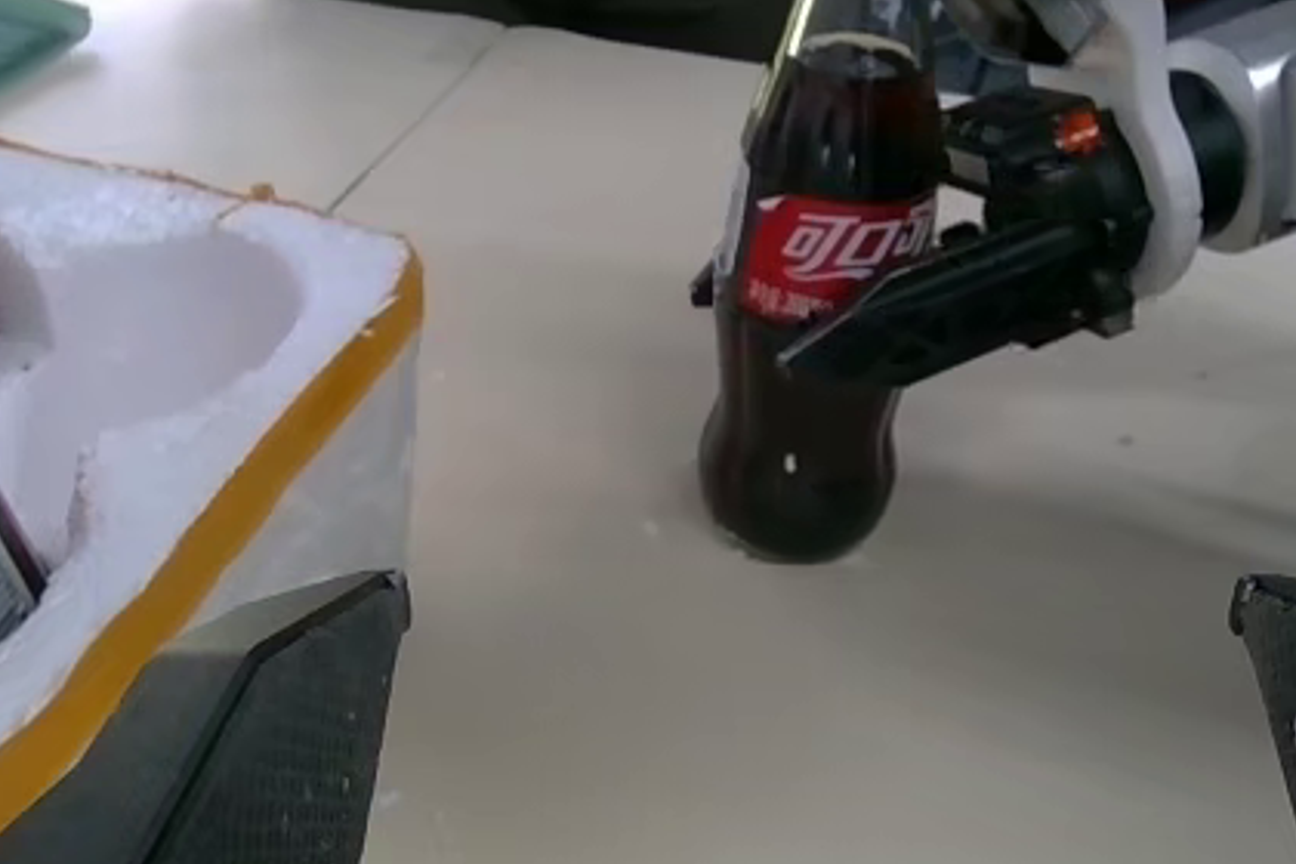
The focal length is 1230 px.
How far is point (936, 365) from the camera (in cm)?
29.8
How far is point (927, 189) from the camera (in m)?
0.286
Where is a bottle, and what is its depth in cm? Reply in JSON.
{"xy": [840, 146], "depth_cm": 27.4}
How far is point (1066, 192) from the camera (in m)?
0.294
